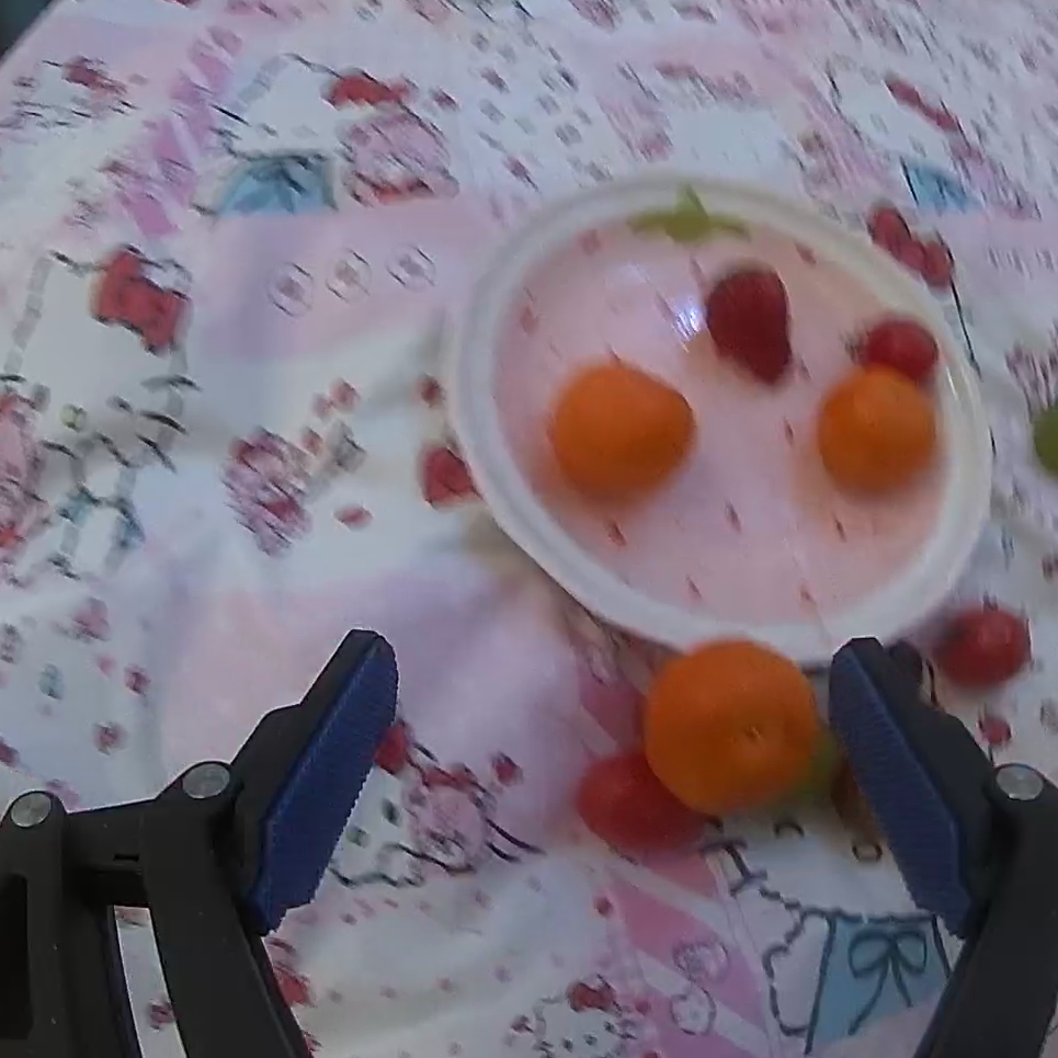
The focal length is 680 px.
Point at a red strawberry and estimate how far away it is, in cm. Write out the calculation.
Location: (749, 304)
Endpoints: (743, 267), (751, 374)
Size in the image = √((751 - 743)² + (374 - 267)²) = 107 px
Actual size ≈ 4.0 cm
Depth = focal length × actual size / size in the image = 680 × 4.0 / 107 = 25.4 cm
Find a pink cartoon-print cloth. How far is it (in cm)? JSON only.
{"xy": [134, 442], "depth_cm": 18.4}
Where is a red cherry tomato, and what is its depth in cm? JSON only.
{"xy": [627, 808], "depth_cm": 15.4}
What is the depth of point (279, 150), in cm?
23.4
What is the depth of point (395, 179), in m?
0.237
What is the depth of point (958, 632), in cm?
19.7
